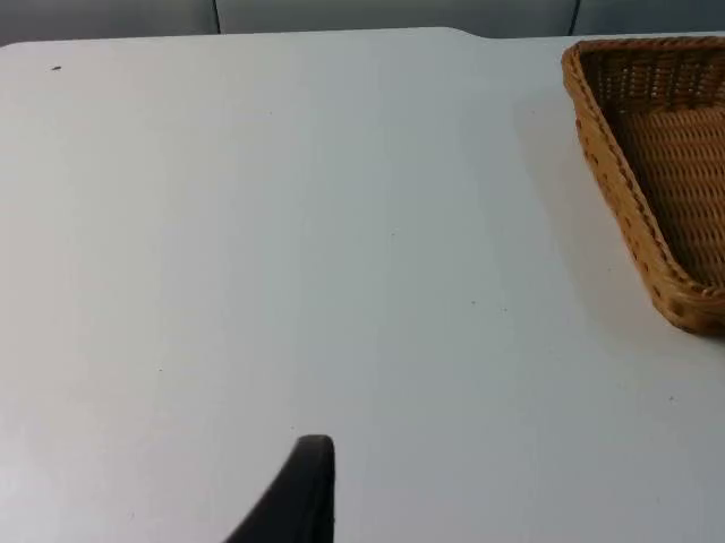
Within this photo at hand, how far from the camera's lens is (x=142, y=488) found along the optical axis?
401 millimetres

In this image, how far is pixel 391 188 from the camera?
0.580m

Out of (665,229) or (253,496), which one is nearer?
(253,496)

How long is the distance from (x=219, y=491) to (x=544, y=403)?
207 millimetres

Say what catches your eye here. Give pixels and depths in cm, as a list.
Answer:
- basket [617,187]: 52.1 cm

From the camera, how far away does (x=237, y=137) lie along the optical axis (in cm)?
62.4

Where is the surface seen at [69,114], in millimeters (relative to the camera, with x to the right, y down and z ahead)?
(-273, -156, 644)

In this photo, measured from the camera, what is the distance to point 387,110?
2.141 feet

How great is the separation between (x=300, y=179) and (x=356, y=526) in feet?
0.996

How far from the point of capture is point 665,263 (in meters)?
0.461

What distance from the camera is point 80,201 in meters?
0.565

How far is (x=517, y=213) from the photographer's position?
55.9 cm

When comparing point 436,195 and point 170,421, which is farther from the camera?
point 436,195

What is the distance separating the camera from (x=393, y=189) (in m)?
0.579

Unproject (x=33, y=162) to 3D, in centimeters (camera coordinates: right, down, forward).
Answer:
(-28.4, -10.4, 59.8)

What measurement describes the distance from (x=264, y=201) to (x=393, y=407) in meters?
0.218

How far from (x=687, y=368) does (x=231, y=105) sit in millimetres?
449

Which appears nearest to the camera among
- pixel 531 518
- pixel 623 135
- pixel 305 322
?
pixel 531 518
